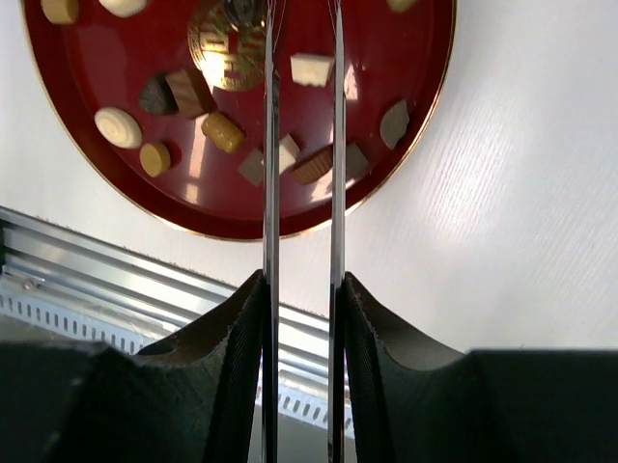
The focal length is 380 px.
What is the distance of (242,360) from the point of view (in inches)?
3.40

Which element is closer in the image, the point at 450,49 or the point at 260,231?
the point at 450,49

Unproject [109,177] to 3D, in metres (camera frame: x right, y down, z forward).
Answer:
(-0.165, -0.044, 0.308)

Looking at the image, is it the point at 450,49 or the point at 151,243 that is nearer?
the point at 450,49

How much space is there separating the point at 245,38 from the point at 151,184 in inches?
5.74

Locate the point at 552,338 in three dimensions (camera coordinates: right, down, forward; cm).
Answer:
(20.8, 9.2, 32.2)

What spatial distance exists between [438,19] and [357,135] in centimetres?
9.1

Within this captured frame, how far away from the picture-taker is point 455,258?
0.311 metres

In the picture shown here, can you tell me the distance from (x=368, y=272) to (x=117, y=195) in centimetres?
23.6

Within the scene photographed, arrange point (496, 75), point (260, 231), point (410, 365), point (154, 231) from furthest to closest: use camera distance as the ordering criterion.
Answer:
point (154, 231) → point (260, 231) → point (496, 75) → point (410, 365)

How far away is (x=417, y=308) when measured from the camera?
0.333 m

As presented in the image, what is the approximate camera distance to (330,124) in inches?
11.24

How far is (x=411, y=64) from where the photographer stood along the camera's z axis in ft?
0.856

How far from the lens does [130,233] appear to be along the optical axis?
1.163 ft

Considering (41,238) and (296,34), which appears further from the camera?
(41,238)

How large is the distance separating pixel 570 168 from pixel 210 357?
0.984ft

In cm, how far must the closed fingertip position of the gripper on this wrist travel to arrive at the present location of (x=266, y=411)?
5.3

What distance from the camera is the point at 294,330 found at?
36.2cm

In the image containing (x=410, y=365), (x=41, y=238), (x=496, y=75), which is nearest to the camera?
(x=410, y=365)

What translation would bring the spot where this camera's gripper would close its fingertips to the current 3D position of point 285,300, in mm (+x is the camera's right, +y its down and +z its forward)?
(-21, 47, 203)

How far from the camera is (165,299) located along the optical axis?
0.374 meters

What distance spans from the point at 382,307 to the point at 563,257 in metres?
0.264

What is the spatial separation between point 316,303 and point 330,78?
0.193 m

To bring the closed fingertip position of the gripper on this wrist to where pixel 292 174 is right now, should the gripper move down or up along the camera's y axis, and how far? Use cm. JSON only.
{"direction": "up", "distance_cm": 6.1}

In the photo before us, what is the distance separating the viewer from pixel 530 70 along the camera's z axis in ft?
0.833

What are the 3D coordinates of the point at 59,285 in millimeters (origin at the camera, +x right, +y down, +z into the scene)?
(-261, 56, 390)

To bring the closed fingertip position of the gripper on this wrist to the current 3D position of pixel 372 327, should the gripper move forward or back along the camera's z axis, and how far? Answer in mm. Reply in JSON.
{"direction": "back", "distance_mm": 62}
